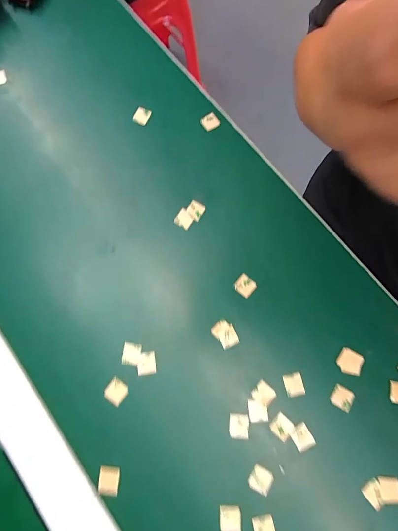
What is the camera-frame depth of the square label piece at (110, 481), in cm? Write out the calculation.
Opposite edges: (108, 466), (108, 496)
Real size parallel to the image plane: about 2.4 cm
Apparent size = 496 - 466 = 30 px
Focal length: about 310 px
Depth = focal length * real size / apparent size = 310 * 2.4 / 30 = 24.8 cm
